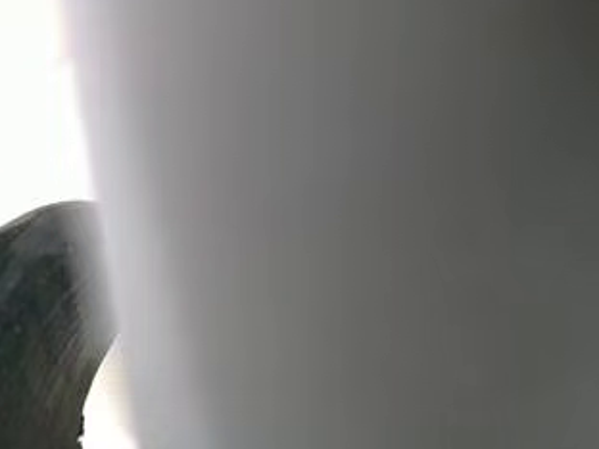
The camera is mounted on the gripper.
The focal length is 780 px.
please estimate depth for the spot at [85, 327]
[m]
0.080 m
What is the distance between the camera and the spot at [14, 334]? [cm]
6.8 cm
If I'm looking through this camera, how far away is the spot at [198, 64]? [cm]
6.2 cm
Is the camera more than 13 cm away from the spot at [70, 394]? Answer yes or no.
no
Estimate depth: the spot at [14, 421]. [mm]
67 mm
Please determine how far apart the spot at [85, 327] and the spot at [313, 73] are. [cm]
4.1 cm
